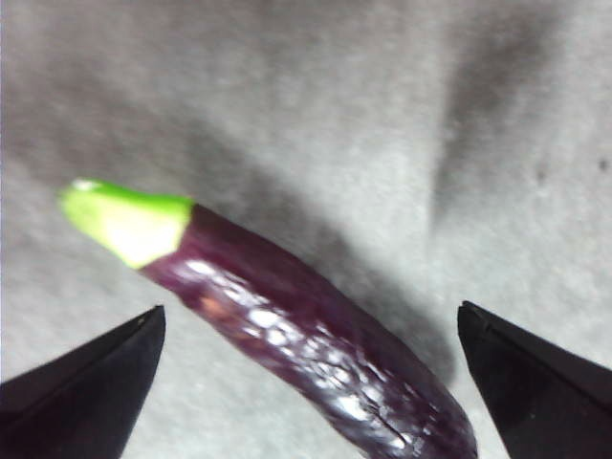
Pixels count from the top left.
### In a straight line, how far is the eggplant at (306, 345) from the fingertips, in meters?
0.010 meters.

